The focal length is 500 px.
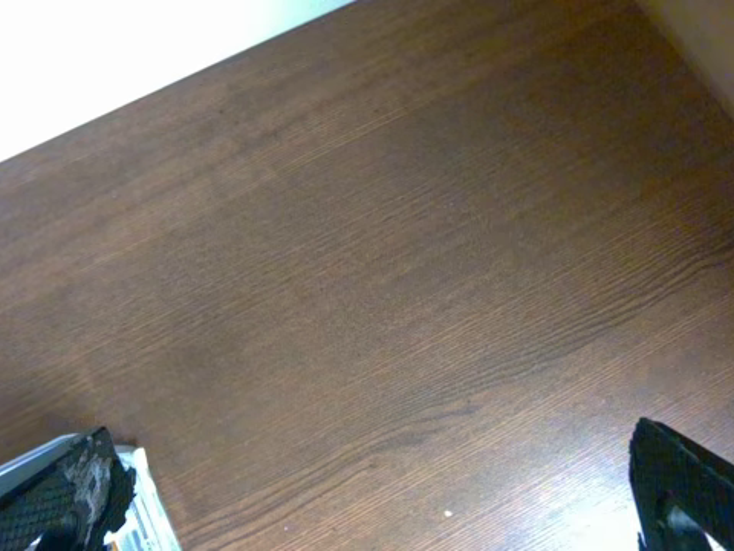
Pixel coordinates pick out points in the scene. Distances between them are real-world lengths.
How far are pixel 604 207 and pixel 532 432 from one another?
221 millimetres

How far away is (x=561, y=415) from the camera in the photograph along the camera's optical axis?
1.391 feet

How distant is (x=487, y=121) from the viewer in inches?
19.57

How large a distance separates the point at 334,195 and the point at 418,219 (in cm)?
8.3

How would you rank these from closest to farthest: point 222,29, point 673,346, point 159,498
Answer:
point 159,498 < point 673,346 < point 222,29

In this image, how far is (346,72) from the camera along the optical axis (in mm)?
510

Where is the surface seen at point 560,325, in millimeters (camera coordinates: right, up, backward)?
(171, -44, -444)

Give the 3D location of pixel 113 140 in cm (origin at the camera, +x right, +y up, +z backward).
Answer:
(-25.2, 13.5, -48.5)

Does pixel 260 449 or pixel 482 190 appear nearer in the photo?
pixel 260 449

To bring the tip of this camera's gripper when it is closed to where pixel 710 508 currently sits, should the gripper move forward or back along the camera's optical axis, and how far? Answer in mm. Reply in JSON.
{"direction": "back", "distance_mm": 25}

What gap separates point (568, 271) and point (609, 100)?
0.191 metres

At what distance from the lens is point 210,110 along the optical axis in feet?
1.635

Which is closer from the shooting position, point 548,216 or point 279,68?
point 548,216

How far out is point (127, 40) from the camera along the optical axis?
1.462ft

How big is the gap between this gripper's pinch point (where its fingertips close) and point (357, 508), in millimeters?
344

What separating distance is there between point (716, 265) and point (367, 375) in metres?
0.336

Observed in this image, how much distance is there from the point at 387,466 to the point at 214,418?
0.151 meters

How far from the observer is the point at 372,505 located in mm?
403

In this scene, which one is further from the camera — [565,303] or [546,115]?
[546,115]

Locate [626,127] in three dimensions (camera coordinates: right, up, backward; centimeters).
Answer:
(25.8, 14.7, -49.8)

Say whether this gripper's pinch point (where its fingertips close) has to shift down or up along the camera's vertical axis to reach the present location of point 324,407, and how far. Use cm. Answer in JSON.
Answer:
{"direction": "down", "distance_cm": 7.8}

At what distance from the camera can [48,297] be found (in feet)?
1.447

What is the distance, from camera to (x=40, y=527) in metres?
0.070

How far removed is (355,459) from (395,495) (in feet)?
0.139

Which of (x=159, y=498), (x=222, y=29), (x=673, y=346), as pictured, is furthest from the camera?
(x=222, y=29)

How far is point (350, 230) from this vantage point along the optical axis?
1.523 ft

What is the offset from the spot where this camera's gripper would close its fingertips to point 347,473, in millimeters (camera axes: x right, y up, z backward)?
(-13, -129, -314)
